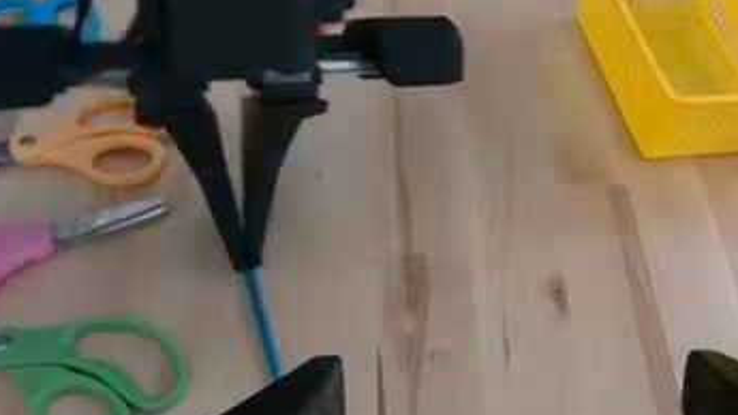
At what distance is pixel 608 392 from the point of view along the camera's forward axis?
0.935ft

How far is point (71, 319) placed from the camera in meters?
0.301

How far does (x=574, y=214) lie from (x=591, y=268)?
32 millimetres

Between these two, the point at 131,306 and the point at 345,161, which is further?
the point at 345,161

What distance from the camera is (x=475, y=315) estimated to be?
0.308 m

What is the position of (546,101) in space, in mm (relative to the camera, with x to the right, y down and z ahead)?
(102, -60, 397)

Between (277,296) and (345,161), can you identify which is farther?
(345,161)

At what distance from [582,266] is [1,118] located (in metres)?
0.290

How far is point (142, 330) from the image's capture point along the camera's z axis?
11.67 inches

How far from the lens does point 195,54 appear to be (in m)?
0.228

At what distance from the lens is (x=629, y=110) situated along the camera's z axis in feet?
1.230

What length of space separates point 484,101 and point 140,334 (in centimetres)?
21.7

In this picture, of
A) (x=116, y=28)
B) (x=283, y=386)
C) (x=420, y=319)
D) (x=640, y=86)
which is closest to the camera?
(x=283, y=386)

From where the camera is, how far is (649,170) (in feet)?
1.206

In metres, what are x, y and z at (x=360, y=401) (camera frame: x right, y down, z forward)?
(-0.003, 0.079, 0.281)

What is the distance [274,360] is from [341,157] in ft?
0.385

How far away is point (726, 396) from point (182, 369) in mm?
234

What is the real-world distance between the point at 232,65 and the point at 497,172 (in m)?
0.173

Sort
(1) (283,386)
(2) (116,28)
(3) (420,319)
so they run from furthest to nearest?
(2) (116,28)
(3) (420,319)
(1) (283,386)

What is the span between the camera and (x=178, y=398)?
0.913 ft

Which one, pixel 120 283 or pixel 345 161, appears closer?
pixel 120 283

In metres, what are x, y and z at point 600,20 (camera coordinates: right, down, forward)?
(0.134, -0.108, 0.401)

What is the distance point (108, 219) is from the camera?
328 mm
